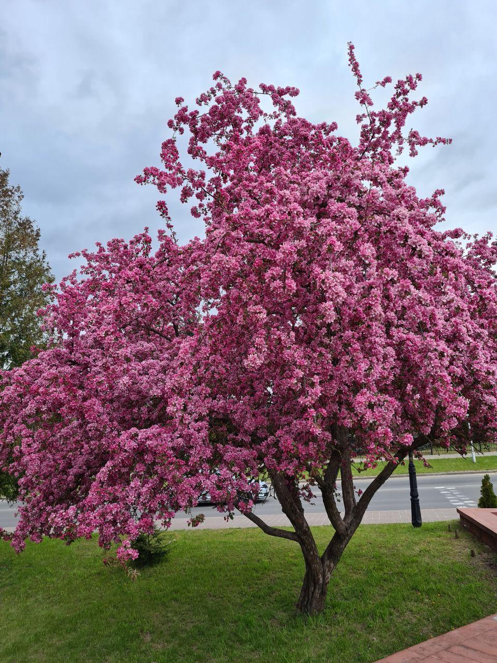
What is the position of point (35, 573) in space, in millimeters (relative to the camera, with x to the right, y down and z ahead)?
(-5765, 6552, 11672)

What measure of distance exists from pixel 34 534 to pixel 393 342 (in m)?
5.87

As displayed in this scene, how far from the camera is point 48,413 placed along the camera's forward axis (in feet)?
21.4

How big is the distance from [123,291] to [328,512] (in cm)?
511

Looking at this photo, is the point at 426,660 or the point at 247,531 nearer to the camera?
the point at 426,660

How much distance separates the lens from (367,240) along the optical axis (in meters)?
5.93

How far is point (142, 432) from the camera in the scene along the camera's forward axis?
548 cm

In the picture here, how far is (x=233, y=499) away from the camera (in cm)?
594

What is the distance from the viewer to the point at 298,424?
5.72 m

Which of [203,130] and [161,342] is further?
[203,130]

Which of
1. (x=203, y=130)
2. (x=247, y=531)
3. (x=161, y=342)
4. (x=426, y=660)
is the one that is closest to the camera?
(x=426, y=660)

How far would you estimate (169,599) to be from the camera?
8.84 m

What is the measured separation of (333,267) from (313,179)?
5.56ft

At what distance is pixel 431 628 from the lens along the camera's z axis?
652cm

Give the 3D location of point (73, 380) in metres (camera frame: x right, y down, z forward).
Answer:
(-2.64, 0.75, 6.50)

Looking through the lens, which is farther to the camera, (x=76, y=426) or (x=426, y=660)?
(x=76, y=426)

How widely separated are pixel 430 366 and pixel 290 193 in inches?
117

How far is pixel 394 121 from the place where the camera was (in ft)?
28.9

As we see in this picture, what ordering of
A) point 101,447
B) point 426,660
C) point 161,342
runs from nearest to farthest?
point 426,660 → point 101,447 → point 161,342

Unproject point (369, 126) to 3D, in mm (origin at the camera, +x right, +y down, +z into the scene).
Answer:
(2496, -4238, 8883)

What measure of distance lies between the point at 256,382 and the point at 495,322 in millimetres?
3668

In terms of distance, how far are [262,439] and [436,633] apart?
3.81 metres

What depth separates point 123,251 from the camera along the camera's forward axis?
8.29 meters
